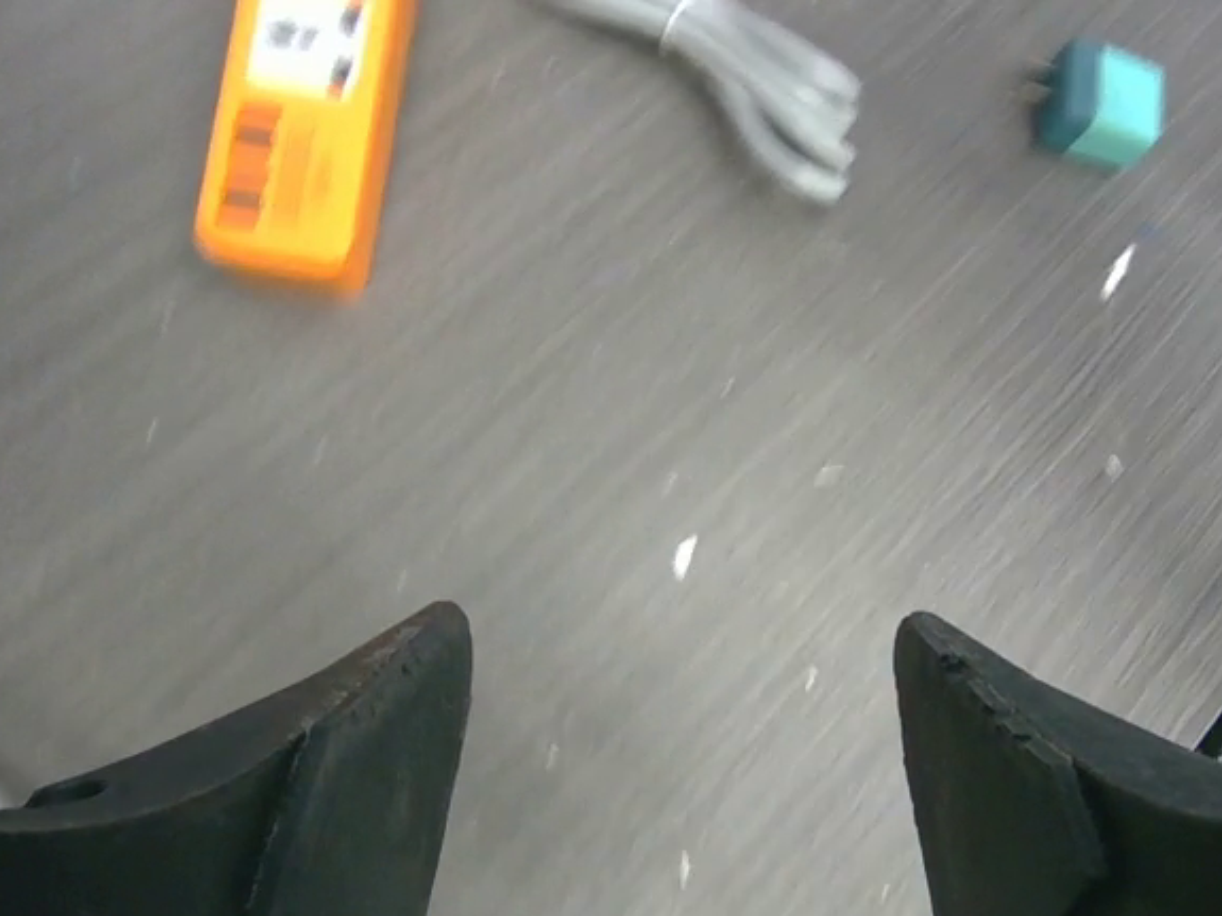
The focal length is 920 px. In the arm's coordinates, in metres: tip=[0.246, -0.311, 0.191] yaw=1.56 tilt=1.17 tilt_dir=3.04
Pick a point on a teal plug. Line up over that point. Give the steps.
Teal plug: at (1097, 115)
Going straight down, the gripper lands at: (584, 711)
Offset right in the image ≈ 0.200 m
Offset up in the image ≈ 0.243 m
Image right, in the arm's axes = (cos(yaw), sin(yaw)) = (cos(1.56), sin(1.56)) = (0.011, 1.000)
Image up, in the arm's axes = (-sin(yaw), cos(yaw)) = (-1.000, 0.011)
Move = offset right × image right + offset up × image up = 0.200 × (0.011, 1.000) + 0.243 × (-1.000, 0.011) = (-0.241, 0.203) m
Target = tip + move = (0.246, -0.311) + (-0.241, 0.203) = (0.005, -0.108) m
Length of the move = √((-0.241)² + 0.203²) = 0.315 m
Lined up before moving (within 0.02 m)? 0.315 ≥ 0.02, so no
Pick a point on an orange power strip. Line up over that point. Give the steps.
Orange power strip: at (315, 54)
Going straight down, the gripper lands at: (584, 711)
Offset right in the image ≈ -0.101 m
Offset up in the image ≈ 0.206 m
Image right, in the arm's axes = (cos(yaw), sin(yaw)) = (cos(1.56), sin(1.56)) = (0.011, 1.000)
Image up, in the arm's axes = (-sin(yaw), cos(yaw)) = (-1.000, 0.011)
Move = offset right × image right + offset up × image up = -0.101 × (0.011, 1.000) + 0.206 × (-1.000, 0.011) = (-0.207, -0.099) m
Target = tip + move = (0.246, -0.311) + (-0.207, -0.099) = (0.039, -0.410) m
Length of the move = √((-0.207)² + (-0.099)²) = 0.229 m
Lined up before moving (within 0.02 m)? 0.229 ≥ 0.02, so no
